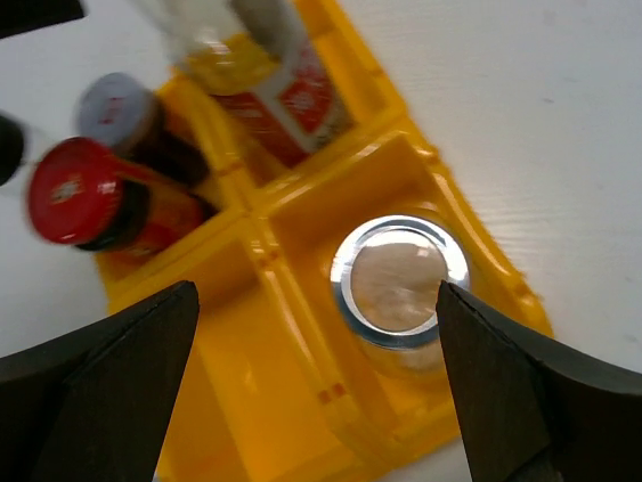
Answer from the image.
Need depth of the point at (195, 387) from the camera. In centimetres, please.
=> Roughly 32.8 cm.
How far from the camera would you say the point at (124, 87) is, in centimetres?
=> Estimated at 32.0 cm.
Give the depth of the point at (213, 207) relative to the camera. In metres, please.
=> Its depth is about 0.371 m.
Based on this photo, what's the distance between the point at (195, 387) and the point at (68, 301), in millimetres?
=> Straight line: 175 mm.
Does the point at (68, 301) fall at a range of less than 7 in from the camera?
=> no
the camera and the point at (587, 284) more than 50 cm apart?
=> no
